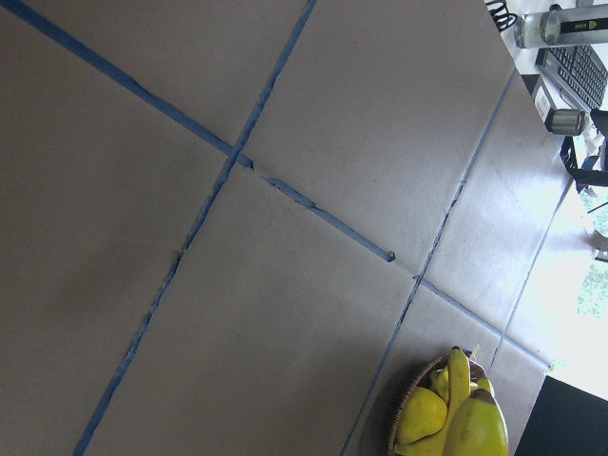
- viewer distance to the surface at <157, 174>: 15in
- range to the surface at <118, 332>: 15in
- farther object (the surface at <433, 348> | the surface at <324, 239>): The surface at <433, 348>
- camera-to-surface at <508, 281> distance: 36in
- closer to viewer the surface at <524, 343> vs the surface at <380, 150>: The surface at <380, 150>
